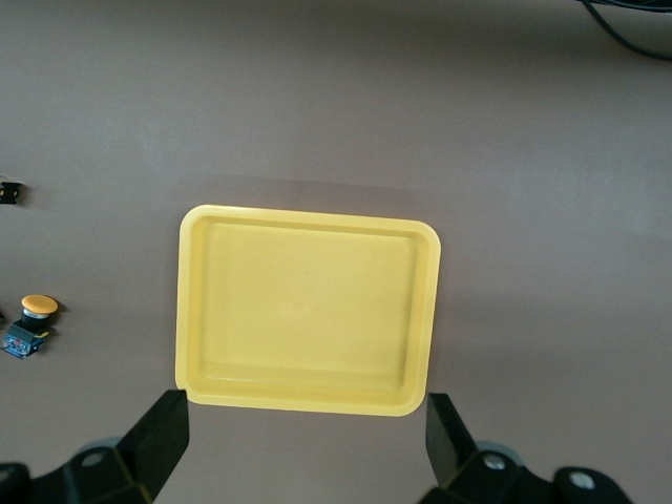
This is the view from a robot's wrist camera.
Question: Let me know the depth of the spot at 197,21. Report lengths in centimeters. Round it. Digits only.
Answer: 51

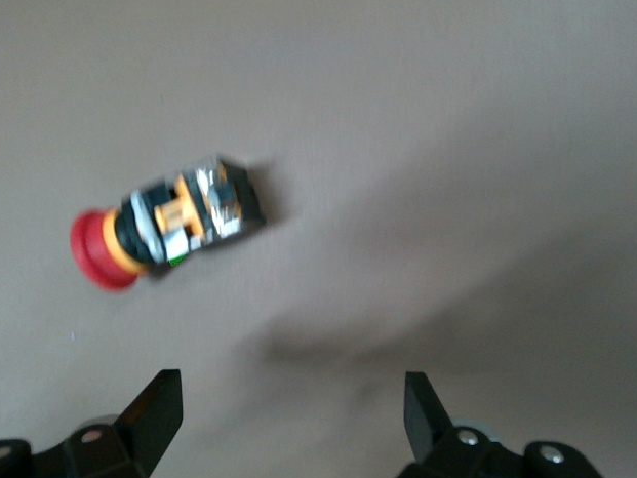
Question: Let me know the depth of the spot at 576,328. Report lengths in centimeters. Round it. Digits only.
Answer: 17

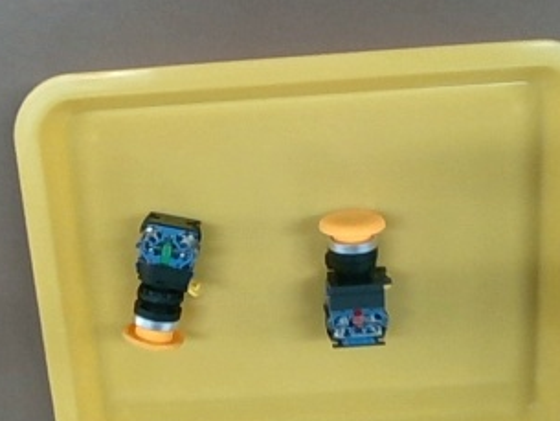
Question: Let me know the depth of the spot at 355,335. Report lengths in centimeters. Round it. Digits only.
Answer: 43

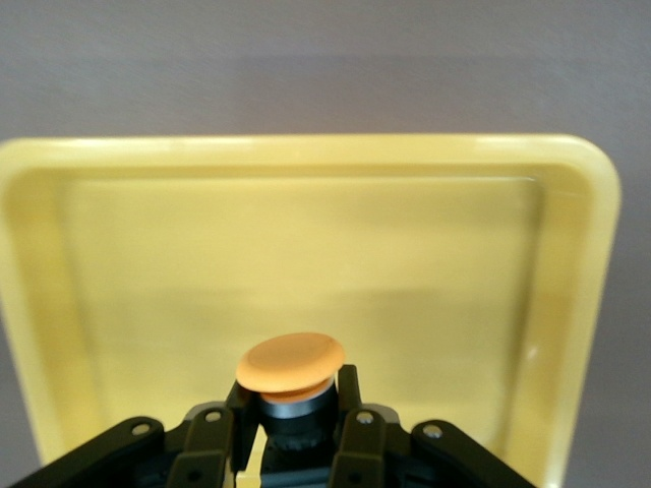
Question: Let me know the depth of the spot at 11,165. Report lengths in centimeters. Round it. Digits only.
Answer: 19

